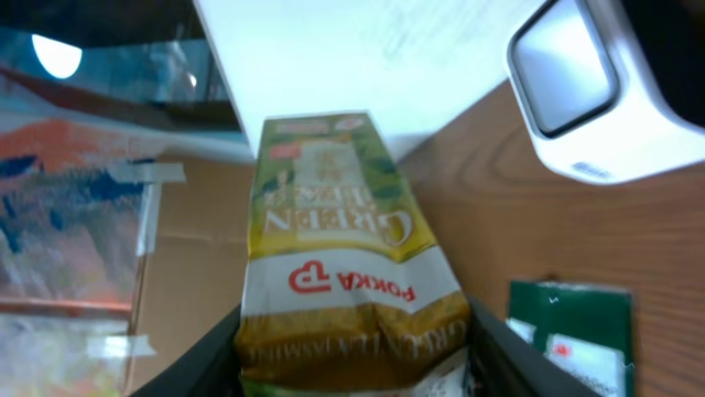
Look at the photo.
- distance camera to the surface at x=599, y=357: 25.6cm.
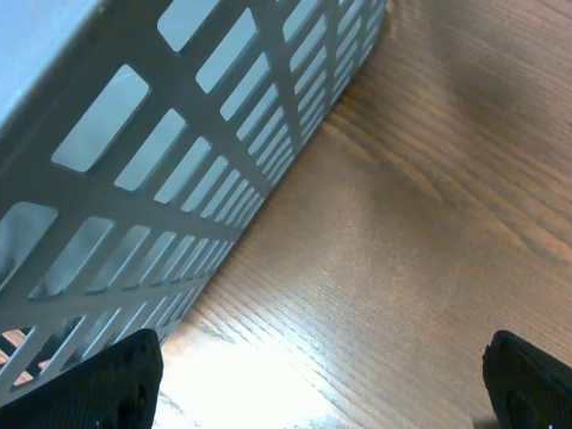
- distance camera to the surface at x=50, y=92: 7.6cm.
